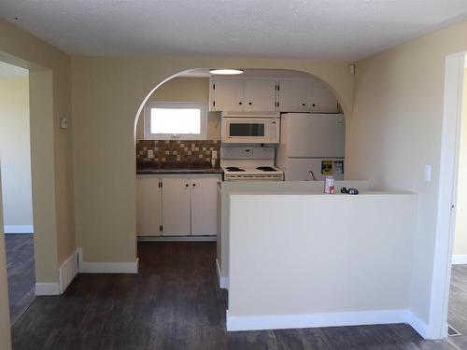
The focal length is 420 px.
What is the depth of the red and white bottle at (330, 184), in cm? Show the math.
Edges: (329, 175), (329, 194)
True size ≈ 13.2 cm
Size in pixels = 194 - 175 = 19 px
Depth = focal length * true size / size in pixels = 420 * 13.2 / 19 = 291.8 cm
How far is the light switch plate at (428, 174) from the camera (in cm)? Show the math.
Edges: (427, 164), (427, 181)
True size ≈ 11.9 cm
Size in pixels = 181 - 164 = 17 px
Depth = focal length * true size / size in pixels = 420 * 11.9 / 17 = 294.0 cm
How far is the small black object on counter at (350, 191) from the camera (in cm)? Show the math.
Edges: (340, 189), (358, 192)
True size ≈ 13.6 cm
Size in pixels = sqrt((358 - 340)^2 + (192 - 189)^2) = 18 px
Depth = focal length * true size / size in pixels = 420 * 13.6 / 18 = 317.3 cm
